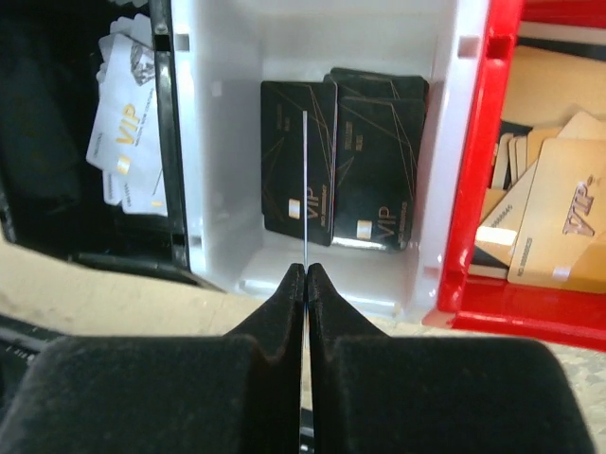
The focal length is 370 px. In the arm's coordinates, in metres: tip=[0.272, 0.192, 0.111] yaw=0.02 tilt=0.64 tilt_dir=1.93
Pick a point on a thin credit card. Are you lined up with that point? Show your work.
Thin credit card: pixel (305, 189)
Where the gripper would land if it went straight down: (340, 220)
Gap right in the picture ≈ -0.020 m
Gap up in the picture ≈ 0.019 m
Picture right, in the arm's axes = (cos(yaw), sin(yaw)) = (cos(0.02), sin(0.02)) = (1.000, 0.020)
Picture up, in the arm's axes = (-sin(yaw), cos(yaw)) = (-0.020, 1.000)
Move = gap right × picture right + gap up × picture up = -0.020 × (1.000, 0.020) + 0.019 × (-0.020, 1.000) = (-0.020, 0.019) m
Target = tip + move = (0.272, 0.192) + (-0.020, 0.019) = (0.252, 0.211) m
Length of the move = √((-0.020)² + 0.019²) = 0.028 m
Lined up (within 0.02 m)? 0.028 ≥ 0.02, so no
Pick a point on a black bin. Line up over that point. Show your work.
Black bin: pixel (169, 143)
Where the gripper would land if it went straight down: (340, 220)
Gap right in the picture ≈ -0.068 m
Gap up in the picture ≈ 0.048 m
Picture right, in the arm's axes = (cos(yaw), sin(yaw)) = (cos(0.02), sin(0.02)) = (1.000, 0.020)
Picture up, in the arm's axes = (-sin(yaw), cos(yaw)) = (-0.020, 1.000)
Move = gap right × picture right + gap up × picture up = -0.068 × (1.000, 0.020) + 0.048 × (-0.020, 1.000) = (-0.069, 0.047) m
Target = tip + move = (0.272, 0.192) + (-0.069, 0.047) = (0.203, 0.239) m
Length of the move = √((-0.069)² + 0.047²) = 0.083 m
Lined up before moving (within 0.02 m)? 0.083 ≥ 0.02, so no
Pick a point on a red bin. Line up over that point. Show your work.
Red bin: pixel (480, 187)
Where the gripper would land if it went straight down: (340, 220)
Gap right in the picture ≈ 0.065 m
Gap up in the picture ≈ 0.033 m
Picture right, in the arm's axes = (cos(yaw), sin(yaw)) = (cos(0.02), sin(0.02)) = (1.000, 0.020)
Picture up, in the arm's axes = (-sin(yaw), cos(yaw)) = (-0.020, 1.000)
Move = gap right × picture right + gap up × picture up = 0.065 × (1.000, 0.020) + 0.033 × (-0.020, 1.000) = (0.064, 0.034) m
Target = tip + move = (0.272, 0.192) + (0.064, 0.034) = (0.336, 0.226) m
Length of the move = √(0.064² + 0.034²) = 0.072 m
Lined up before moving (within 0.02 m)? 0.072 ≥ 0.02, so no
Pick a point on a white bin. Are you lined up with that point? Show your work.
White bin: pixel (227, 143)
Where the gripper would land if it went straight down: (340, 220)
Gap right in the picture ≈ -0.052 m
Gap up in the picture ≈ 0.047 m
Picture right, in the arm's axes = (cos(yaw), sin(yaw)) = (cos(0.02), sin(0.02)) = (1.000, 0.020)
Picture up, in the arm's axes = (-sin(yaw), cos(yaw)) = (-0.020, 1.000)
Move = gap right × picture right + gap up × picture up = -0.052 × (1.000, 0.020) + 0.047 × (-0.020, 1.000) = (-0.053, 0.046) m
Target = tip + move = (0.272, 0.192) + (-0.053, 0.046) = (0.219, 0.238) m
Length of the move = √((-0.053)² + 0.046²) = 0.070 m
Lined up (within 0.02 m)? 0.070 ≥ 0.02, so no
